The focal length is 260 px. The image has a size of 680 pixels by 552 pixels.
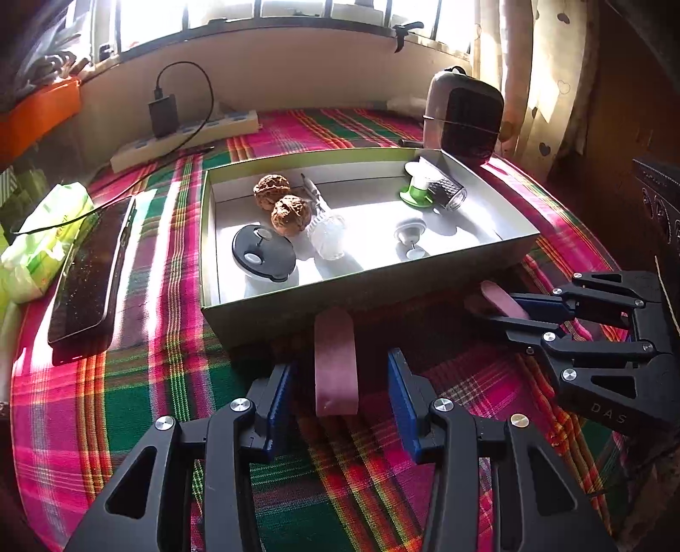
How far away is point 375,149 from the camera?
0.727ft

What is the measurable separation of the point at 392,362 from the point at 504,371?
82 mm

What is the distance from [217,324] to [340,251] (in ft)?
0.297

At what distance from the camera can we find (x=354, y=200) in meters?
0.217

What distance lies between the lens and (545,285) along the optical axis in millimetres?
181

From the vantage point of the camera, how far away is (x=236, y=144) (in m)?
0.303

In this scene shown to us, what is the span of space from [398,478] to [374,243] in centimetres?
14.9

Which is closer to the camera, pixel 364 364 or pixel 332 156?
pixel 364 364

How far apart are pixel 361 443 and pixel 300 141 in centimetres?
34.7

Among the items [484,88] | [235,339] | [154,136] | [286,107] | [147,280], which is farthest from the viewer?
[286,107]

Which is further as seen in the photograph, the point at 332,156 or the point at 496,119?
the point at 496,119

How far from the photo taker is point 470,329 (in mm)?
147

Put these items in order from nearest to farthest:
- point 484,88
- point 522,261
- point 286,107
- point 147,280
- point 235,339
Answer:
point 235,339
point 147,280
point 522,261
point 484,88
point 286,107

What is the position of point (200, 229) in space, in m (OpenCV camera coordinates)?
(-0.077, -0.033, 0.128)

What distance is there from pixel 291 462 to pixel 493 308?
0.444 feet

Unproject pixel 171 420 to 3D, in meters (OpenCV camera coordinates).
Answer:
(-0.054, 0.042, 0.064)

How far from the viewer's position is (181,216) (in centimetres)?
19.5

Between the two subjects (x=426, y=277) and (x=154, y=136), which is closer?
(x=426, y=277)

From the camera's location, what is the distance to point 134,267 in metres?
0.156

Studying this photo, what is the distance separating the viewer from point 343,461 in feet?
0.323

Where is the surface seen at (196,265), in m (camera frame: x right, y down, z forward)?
(-0.099, -0.016, 0.161)

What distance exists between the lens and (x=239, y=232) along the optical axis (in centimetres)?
14.2

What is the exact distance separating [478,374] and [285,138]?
1.178 feet
